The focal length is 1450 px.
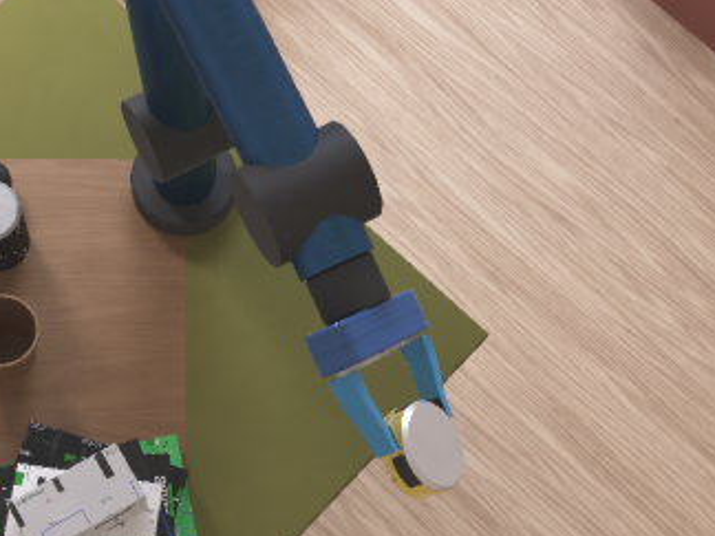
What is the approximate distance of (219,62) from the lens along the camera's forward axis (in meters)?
1.257

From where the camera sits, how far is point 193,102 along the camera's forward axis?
1488 millimetres

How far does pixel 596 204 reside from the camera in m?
2.637

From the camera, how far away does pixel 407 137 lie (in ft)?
8.650

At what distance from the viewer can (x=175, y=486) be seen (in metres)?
1.594

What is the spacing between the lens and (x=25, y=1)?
180.8 centimetres

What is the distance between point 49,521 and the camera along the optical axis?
1440 mm

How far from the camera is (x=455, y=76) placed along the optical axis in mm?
2688

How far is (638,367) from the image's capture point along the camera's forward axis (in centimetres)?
254.5
